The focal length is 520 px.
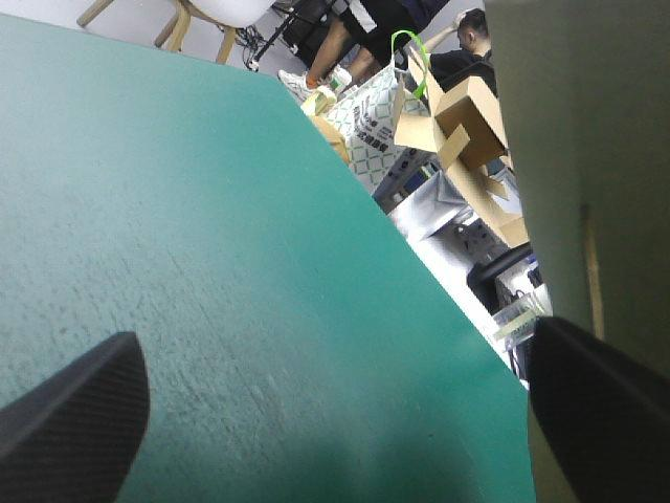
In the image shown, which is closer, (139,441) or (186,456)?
(139,441)

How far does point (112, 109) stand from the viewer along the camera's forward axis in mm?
528

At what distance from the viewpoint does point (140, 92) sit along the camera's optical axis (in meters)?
0.586

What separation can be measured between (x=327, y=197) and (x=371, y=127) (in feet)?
2.814

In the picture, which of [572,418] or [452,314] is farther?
[452,314]

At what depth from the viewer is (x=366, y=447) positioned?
46.9 cm

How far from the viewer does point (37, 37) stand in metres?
0.518

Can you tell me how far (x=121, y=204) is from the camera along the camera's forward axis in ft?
1.465

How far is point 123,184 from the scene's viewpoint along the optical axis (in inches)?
18.30

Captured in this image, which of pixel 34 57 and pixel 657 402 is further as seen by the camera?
pixel 34 57

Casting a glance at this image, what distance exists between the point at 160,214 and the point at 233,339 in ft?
0.441

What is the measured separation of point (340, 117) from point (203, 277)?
124.9 cm

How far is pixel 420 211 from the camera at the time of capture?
1625mm

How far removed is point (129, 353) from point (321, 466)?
349 millimetres

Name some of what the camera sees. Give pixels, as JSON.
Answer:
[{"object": "board", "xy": [586, 157]}]

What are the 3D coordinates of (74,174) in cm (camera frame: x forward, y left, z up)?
(43.1, 21.1, 4.2)

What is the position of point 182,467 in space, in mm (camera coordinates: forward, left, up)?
(332, 94, -154)

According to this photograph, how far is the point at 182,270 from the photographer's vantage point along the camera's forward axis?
446 mm
